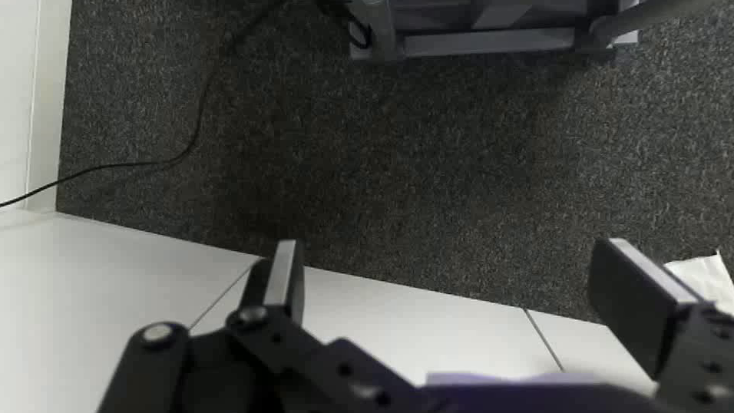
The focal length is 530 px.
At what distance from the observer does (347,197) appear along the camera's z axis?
1.311 metres

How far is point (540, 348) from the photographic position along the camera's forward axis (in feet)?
3.225

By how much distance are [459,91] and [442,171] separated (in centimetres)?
19.3

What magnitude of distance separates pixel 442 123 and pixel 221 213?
23.74 inches

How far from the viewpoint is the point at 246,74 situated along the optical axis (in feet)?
4.184

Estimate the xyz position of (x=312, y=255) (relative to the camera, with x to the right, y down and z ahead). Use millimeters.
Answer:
(-140, 124, 1344)

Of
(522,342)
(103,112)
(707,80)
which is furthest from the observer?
(103,112)

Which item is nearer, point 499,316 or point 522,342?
point 522,342

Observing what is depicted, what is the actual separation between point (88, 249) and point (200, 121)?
1.361 feet

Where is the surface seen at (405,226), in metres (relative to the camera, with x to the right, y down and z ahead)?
(0.095, 0.050, 1.313)

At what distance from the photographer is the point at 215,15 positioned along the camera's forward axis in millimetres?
1255

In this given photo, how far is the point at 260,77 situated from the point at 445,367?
81.4cm

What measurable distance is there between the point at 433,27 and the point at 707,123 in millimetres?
660

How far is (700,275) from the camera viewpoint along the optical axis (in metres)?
1.265

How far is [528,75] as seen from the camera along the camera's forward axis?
1230 millimetres

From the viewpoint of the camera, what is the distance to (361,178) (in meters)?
1.300

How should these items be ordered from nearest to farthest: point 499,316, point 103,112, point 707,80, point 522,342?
point 522,342, point 499,316, point 707,80, point 103,112

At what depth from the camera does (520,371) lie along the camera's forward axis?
872 millimetres

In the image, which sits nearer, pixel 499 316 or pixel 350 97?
pixel 499 316

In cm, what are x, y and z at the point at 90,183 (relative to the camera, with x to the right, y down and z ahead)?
(-73.3, -6.0, 135.4)

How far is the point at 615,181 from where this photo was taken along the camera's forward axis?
49.57 inches

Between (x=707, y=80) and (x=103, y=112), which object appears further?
(x=103, y=112)

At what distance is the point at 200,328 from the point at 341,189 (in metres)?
0.587
